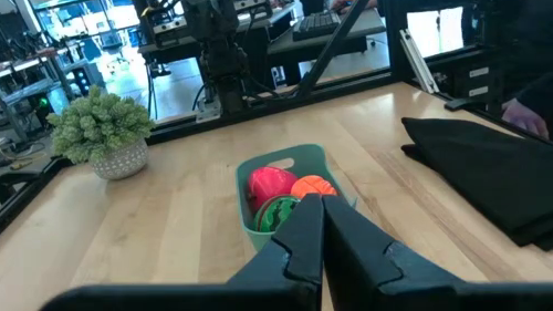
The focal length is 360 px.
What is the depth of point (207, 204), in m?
0.47
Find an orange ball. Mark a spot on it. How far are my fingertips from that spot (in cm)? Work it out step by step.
Where the fingertips would meet: pixel (324, 213), depth ~ 11.0 cm
Orange ball: pixel (312, 184), depth ~ 36.3 cm
Forward = object depth - fingertip depth = 36.3 - 11.0 = 25.3 cm
Right of the fingertips ~ 1.1 cm
Down from the fingertips ~ 1.5 cm
Distance = sqrt(forward**2 + right**2 + down**2) = sqrt(25.3**2 + 1.1**2 + 1.5**2) = 25.4 cm
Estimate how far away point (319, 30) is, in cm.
108.9
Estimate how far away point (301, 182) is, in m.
0.37
